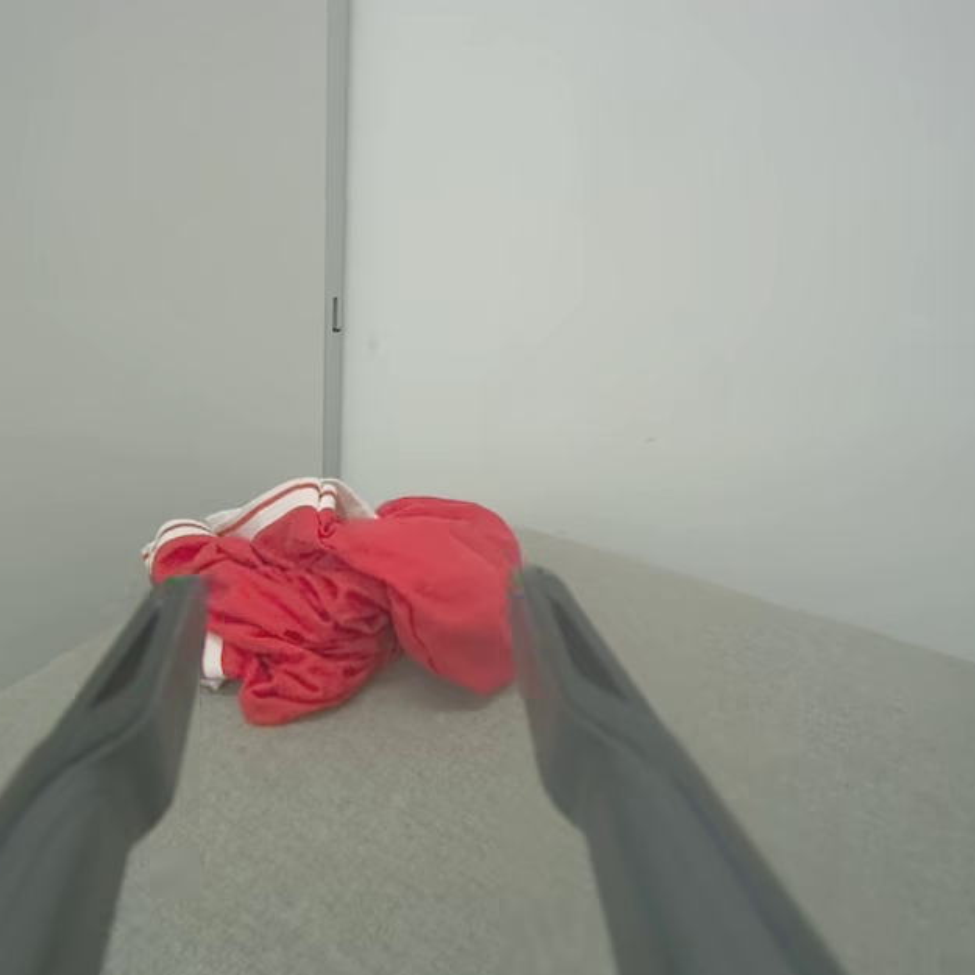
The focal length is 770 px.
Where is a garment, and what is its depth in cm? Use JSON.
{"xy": [347, 582], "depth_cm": 34.1}
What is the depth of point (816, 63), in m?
0.523
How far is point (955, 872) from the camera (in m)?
0.279
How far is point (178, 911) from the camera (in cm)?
26.8
